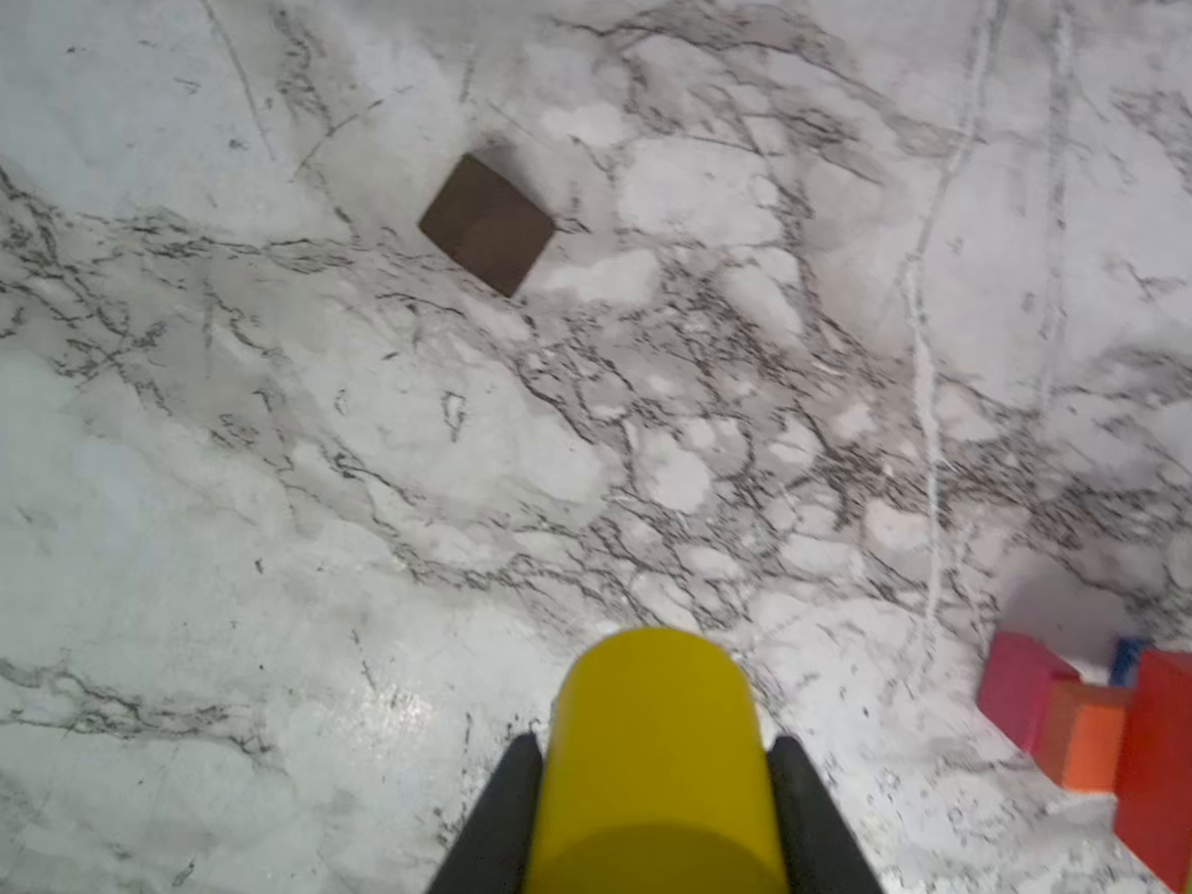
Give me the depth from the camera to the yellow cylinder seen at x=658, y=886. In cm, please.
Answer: 6.7 cm
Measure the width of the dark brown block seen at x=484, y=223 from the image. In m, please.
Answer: 0.038 m
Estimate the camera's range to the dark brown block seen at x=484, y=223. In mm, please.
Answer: 215 mm
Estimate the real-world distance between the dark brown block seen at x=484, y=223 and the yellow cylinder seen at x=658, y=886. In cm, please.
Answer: 18.4 cm
